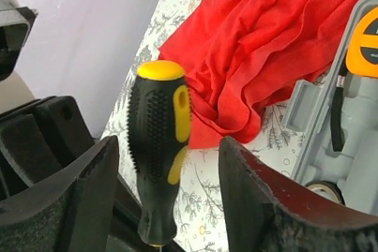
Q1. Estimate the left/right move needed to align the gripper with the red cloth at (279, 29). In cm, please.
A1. right 10.8

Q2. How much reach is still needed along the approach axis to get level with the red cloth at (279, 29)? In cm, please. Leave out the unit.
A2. 20.3

